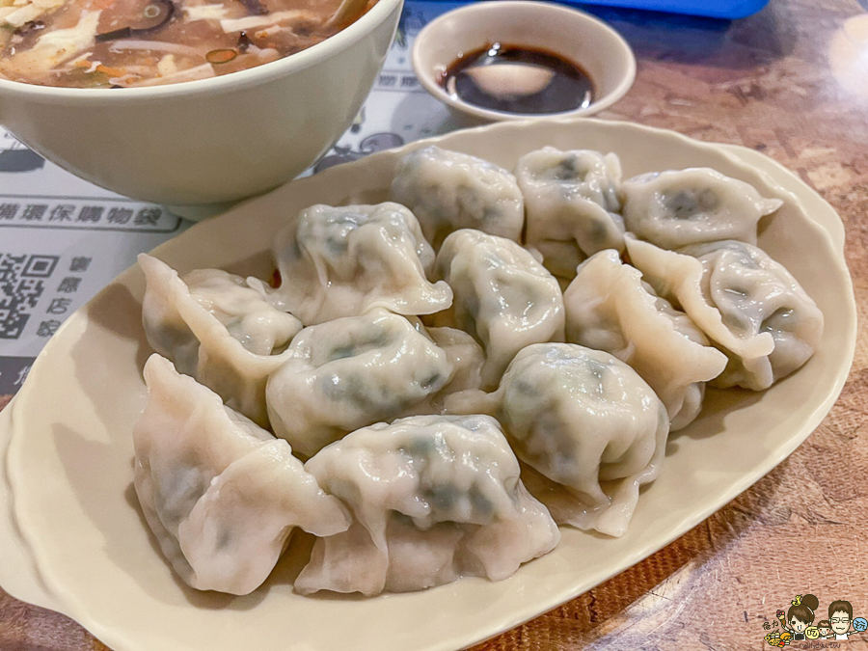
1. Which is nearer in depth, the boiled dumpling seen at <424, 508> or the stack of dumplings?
boiled dumpling
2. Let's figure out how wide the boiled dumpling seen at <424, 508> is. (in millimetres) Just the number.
44
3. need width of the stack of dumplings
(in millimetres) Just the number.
123
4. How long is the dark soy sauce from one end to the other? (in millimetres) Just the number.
68
